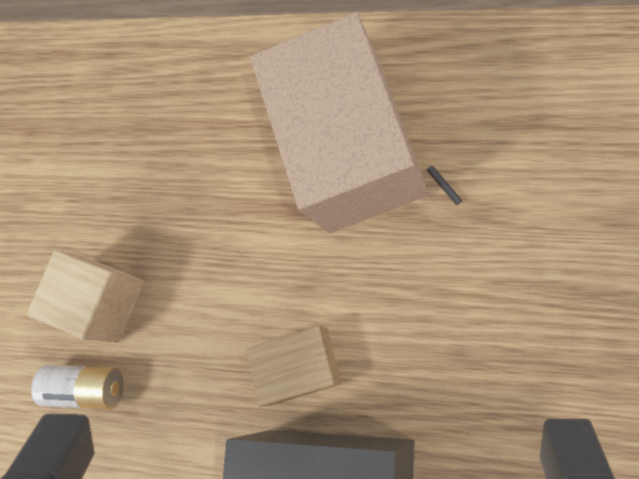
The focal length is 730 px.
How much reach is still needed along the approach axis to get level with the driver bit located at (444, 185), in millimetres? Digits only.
319
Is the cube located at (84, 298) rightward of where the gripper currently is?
no
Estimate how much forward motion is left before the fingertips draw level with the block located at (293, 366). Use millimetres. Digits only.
255
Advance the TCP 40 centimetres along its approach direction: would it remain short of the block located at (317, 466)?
no
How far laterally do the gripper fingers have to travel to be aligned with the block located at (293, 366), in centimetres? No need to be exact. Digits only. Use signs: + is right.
-4
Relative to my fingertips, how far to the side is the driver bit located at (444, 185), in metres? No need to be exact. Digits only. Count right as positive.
+0.06
